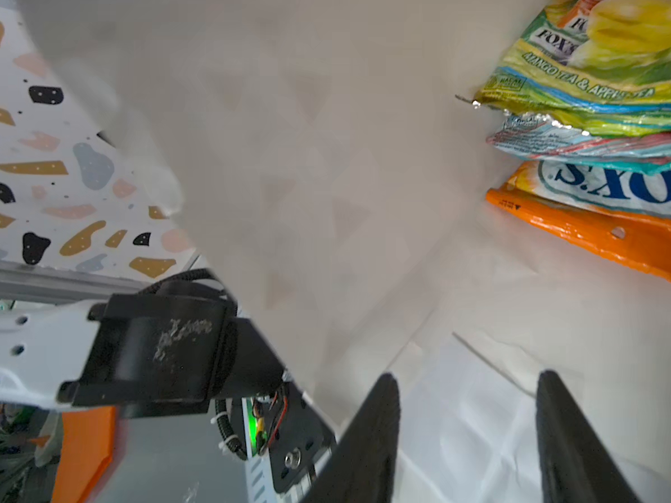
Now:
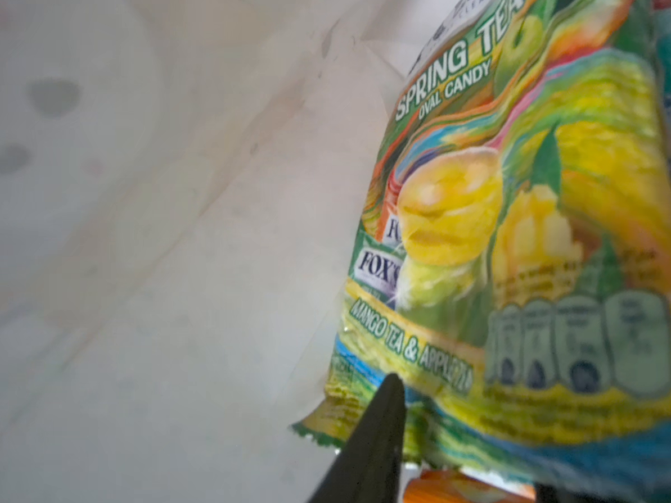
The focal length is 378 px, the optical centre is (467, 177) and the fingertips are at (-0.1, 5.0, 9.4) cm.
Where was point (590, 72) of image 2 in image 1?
out of view
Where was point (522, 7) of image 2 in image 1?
out of view
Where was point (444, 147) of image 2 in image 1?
out of view
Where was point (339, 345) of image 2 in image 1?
[510, 70]
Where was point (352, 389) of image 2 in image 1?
[518, 93]
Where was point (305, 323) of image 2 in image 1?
[479, 53]
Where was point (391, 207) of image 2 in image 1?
[582, 10]
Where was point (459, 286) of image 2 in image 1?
[639, 62]
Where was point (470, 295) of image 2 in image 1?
[651, 66]
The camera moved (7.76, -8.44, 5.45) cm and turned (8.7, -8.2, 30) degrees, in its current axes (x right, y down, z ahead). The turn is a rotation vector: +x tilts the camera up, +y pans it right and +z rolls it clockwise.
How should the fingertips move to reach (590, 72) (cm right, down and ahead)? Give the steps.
Same point in image 1: out of view, so can't triangulate
Depth ≈ 7.4 cm
Right of the camera ≈ 2.4 cm
Down from the camera ≈ -1.9 cm
Offset = (right, down, depth) - fingertips = (2.4, -1.9, 7.4) - (-0.1, 5.0, 9.4) = (2.5, -6.9, -2.0) cm
Between the fingers? no
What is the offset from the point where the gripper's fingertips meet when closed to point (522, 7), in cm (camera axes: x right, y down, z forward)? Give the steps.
Same point in image 1: out of view, so can't triangulate
Depth ≈ 10.3 cm
Right of the camera ≈ 1.5 cm
Down from the camera ≈ -4.4 cm
Offset = (right, down, depth) - fingertips = (1.5, -4.4, 10.3) - (-0.1, 5.0, 9.4) = (1.6, -9.4, 0.9) cm
Between the fingers? no
